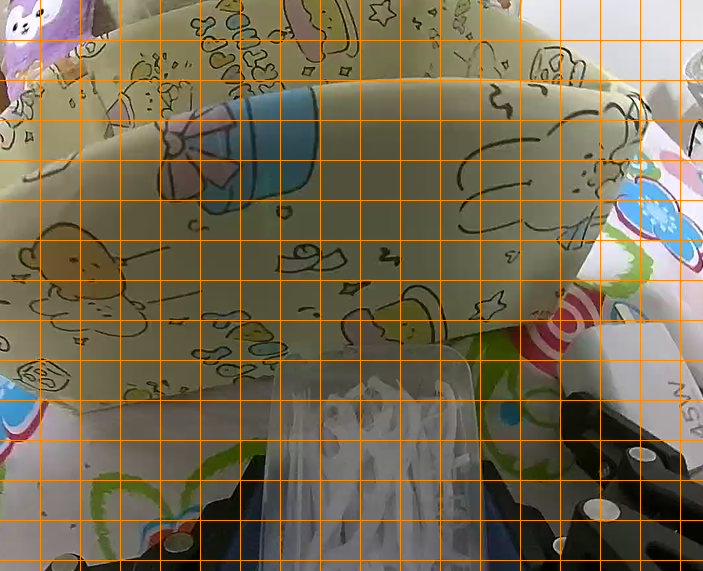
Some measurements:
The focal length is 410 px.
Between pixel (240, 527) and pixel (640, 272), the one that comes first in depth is pixel (240, 527).
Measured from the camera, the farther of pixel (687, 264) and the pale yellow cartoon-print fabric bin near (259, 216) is pixel (687, 264).
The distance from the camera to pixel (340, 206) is 0.078 m.
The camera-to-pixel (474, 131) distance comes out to 0.070 m.
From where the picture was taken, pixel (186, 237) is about 0.074 m away.
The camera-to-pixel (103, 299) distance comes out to 0.081 m.
